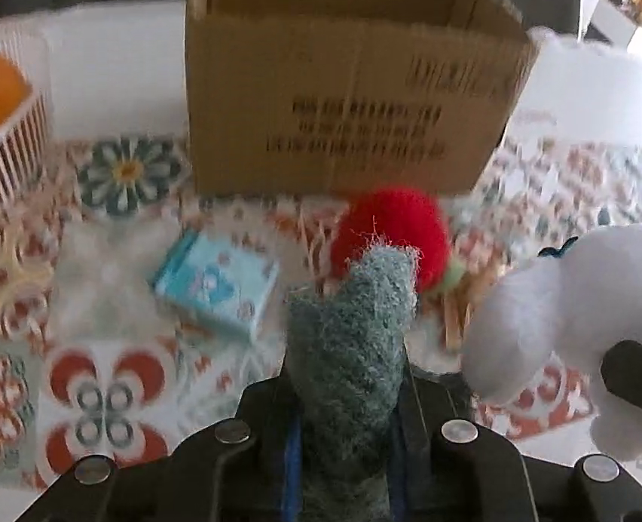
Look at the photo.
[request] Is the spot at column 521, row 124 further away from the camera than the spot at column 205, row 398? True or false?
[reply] True
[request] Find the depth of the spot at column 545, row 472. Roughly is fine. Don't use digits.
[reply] Seven centimetres
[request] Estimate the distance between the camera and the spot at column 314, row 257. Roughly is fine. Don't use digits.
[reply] Thirty-three centimetres
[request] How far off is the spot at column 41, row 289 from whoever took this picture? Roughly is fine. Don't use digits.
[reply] Twenty-eight centimetres
